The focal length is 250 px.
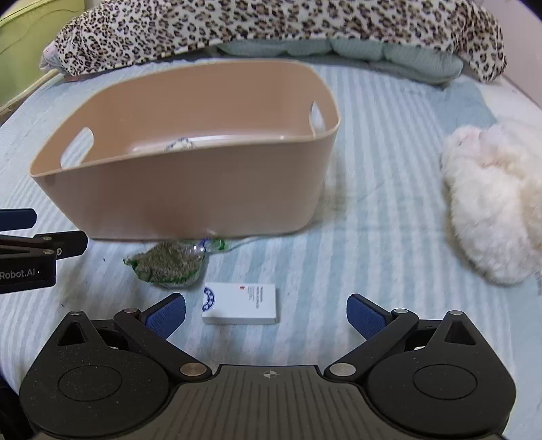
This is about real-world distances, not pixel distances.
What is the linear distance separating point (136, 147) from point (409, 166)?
39.5 centimetres

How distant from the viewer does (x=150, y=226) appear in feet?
0.697

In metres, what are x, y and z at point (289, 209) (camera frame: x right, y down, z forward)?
(0.016, -0.023, 0.208)

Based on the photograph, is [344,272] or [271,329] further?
[344,272]

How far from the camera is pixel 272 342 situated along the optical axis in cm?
18.9

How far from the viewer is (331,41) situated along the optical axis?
49.3cm

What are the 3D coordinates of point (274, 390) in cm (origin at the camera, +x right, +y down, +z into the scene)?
(0.1, 3.5, 5.1)

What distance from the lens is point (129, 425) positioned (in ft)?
0.112

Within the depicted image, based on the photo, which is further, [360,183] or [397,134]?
[397,134]

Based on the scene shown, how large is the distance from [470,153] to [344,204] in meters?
0.175

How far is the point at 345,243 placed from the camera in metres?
0.237

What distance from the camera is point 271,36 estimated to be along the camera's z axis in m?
0.467

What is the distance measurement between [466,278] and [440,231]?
6.2 cm

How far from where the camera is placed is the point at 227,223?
214mm

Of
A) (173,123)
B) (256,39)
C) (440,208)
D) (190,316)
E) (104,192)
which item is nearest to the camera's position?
(104,192)

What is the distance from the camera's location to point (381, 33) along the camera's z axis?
400 mm

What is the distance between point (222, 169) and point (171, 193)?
4.6 cm

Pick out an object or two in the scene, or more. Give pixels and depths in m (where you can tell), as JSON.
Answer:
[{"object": "teal pillow", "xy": [338, 50], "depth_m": 0.526}, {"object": "beige plastic bin", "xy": [189, 199], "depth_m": 0.183}, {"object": "white plush toy", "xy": [491, 203]}, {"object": "white box", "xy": [240, 303], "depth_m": 0.192}]
